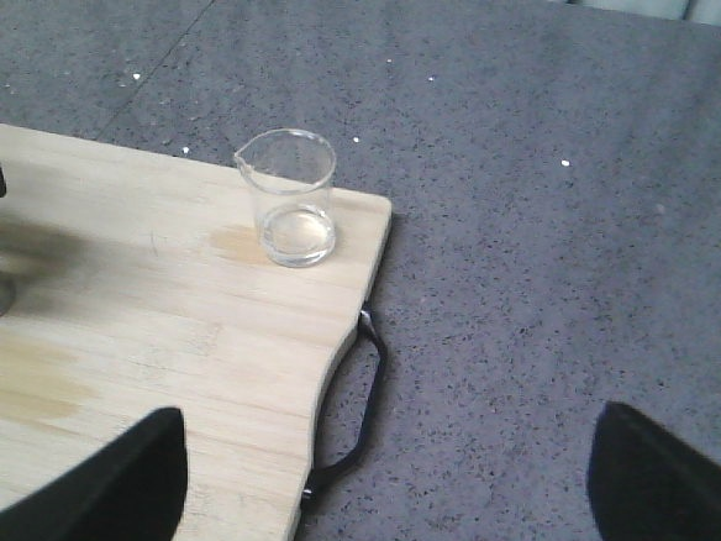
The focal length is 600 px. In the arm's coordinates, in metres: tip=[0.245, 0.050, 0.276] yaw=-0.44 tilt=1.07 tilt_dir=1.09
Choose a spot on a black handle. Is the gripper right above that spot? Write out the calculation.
Black handle: at (322, 476)
Where the gripper would land: below the image
Offset right in the image ~ -0.023 m
Offset up in the image ~ 0.059 m
Image right, in the arm's axes = (cos(yaw), sin(yaw)) = (cos(-0.44), sin(-0.44)) = (0.905, -0.426)
Image up, in the arm's axes = (-sin(yaw), cos(yaw)) = (0.426, 0.905)
Move = offset right * image right + offset up * image up = -0.023 * (0.905, -0.426) + 0.059 * (0.426, 0.905) = (0.004, 0.063) m
Target = tip + move = (0.245, 0.050) + (0.004, 0.063) = (0.249, 0.113) m
Distance to move = sqrt(0.004**2 + 0.063**2) = 0.063 m
Lined up (within 0.02 m)? 0.063 >= 0.02, so no
